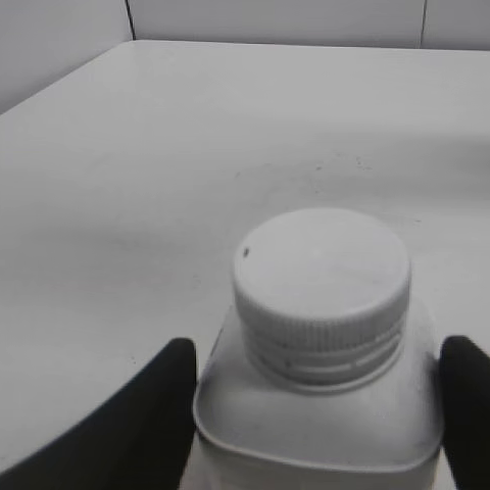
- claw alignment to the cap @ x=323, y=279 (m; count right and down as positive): 0.000, -0.033
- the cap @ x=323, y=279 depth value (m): 0.096
